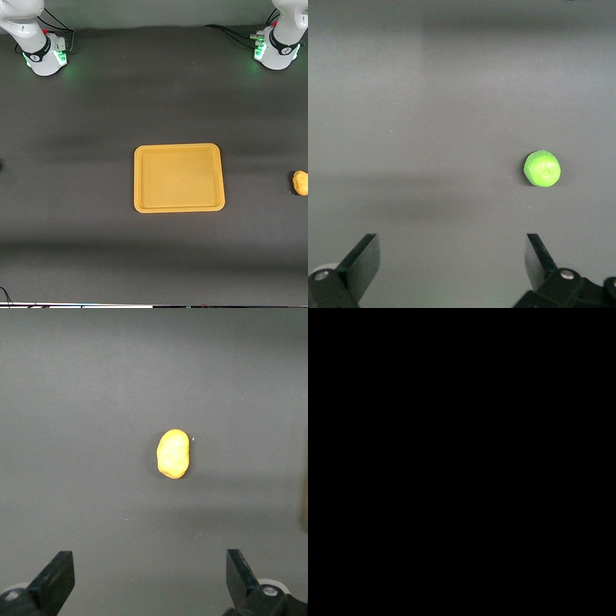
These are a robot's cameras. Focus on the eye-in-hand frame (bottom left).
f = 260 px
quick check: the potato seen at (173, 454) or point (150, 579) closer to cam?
the potato seen at (173, 454)
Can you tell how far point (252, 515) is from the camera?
0.55 meters
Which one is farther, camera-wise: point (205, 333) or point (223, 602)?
point (223, 602)
